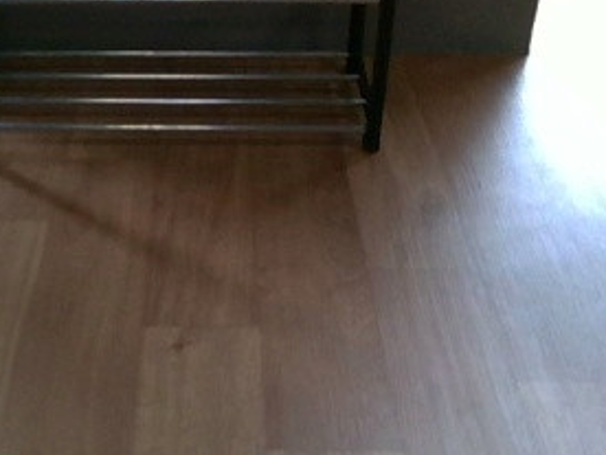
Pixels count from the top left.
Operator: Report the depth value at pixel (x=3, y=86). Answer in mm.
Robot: 1122 mm
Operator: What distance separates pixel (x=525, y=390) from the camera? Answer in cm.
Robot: 77.7 cm
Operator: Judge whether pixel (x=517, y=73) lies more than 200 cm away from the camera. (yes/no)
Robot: No
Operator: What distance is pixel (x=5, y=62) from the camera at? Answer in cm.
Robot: 117.3 cm
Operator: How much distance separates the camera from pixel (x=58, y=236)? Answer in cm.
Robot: 88.7 cm
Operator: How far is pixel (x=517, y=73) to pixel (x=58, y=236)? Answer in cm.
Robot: 67.8 cm
